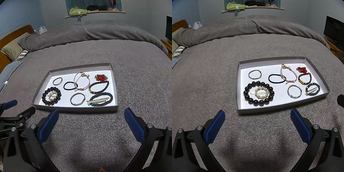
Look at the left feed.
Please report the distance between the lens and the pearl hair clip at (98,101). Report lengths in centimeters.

Its depth is about 23.8 centimeters.

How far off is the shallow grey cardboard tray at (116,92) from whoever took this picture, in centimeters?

The camera is 22.8 centimeters from the shallow grey cardboard tray at (116,92).

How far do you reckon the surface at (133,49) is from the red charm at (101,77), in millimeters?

Approximately 364 millimeters.

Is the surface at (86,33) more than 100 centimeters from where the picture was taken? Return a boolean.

false

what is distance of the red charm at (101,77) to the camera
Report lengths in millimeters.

Somewhere near 296 millimeters.

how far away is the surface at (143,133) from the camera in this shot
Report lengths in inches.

Somewhere near 2.1 inches.

